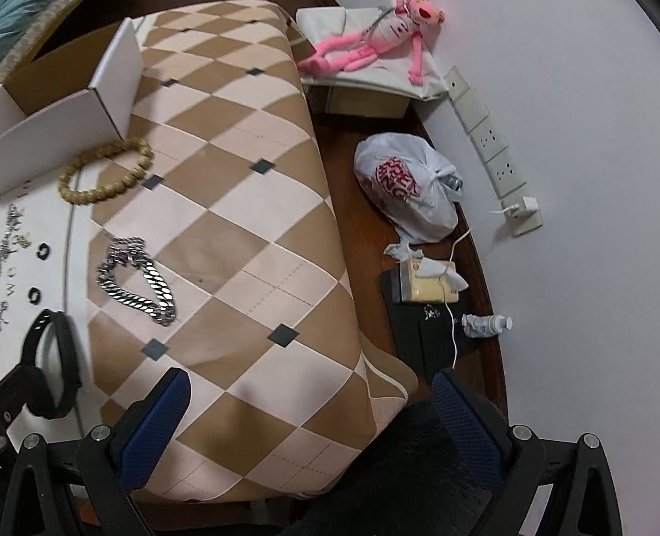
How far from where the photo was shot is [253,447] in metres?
0.150

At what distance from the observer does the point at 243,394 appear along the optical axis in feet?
0.516

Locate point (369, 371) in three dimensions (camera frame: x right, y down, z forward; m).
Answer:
(0.036, 0.090, 0.240)

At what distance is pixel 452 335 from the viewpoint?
647mm

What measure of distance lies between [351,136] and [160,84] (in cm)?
62.6

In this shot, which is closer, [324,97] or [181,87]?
[181,87]

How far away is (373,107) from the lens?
0.677 m

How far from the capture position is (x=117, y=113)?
0.157m

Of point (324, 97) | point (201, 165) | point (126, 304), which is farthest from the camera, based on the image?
point (324, 97)

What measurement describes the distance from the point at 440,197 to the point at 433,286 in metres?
0.198

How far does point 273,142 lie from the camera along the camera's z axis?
204mm

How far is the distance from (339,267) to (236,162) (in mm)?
107

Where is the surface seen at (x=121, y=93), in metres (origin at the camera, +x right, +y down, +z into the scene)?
(-0.166, -0.149, 0.158)

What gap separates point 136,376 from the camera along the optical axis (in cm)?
14.3

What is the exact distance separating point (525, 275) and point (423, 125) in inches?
19.69

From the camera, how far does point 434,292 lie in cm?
60.9

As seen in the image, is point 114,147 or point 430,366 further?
point 430,366

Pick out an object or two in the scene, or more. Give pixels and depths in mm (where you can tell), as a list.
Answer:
- chain [138, 281]
- power strip [496, 157]: 533 mm
- white plastic bag [407, 190]: 555 mm
- tissue pack [426, 284]: 606 mm
- pink plush toy [374, 45]: 608 mm
